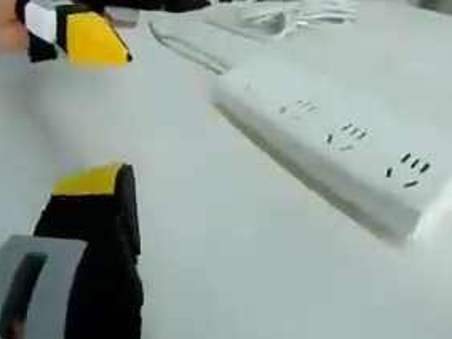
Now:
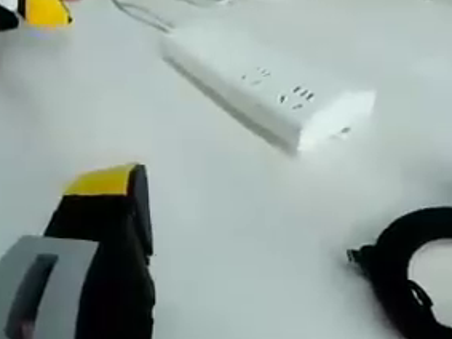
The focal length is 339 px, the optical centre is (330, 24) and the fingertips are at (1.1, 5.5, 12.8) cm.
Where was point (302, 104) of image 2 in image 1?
[417, 180]
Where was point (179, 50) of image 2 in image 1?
[237, 99]
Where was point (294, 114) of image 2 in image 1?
[406, 193]
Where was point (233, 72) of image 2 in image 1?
[315, 132]
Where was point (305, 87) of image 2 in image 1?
[416, 155]
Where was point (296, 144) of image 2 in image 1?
[408, 232]
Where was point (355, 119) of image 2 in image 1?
out of view
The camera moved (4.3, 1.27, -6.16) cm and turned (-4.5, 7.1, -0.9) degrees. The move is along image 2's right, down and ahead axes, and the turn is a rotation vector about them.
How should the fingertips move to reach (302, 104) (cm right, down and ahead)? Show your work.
In image 1: (417, 180)
Lens distortion: too large to triangulate
Depth by eye ≈ 23.2 cm
Right of the camera ≈ -2.0 cm
Down from the camera ≈ 5.6 cm
Offset = (right, down, depth) − fingertips = (-2.0, 5.6, 23.2) − (1.1, 5.5, 12.8) = (-3.1, 0.1, 10.4) cm
Is that point where the fingertips would close? no
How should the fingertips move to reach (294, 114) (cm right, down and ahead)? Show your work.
In image 1: (406, 193)
Lens distortion: too large to triangulate
Depth by eye ≈ 22.4 cm
Right of the camera ≈ -2.5 cm
Down from the camera ≈ 6.1 cm
Offset = (right, down, depth) − fingertips = (-2.5, 6.1, 22.4) − (1.1, 5.5, 12.8) = (-3.6, 0.6, 9.6) cm
Is that point where the fingertips would close? no
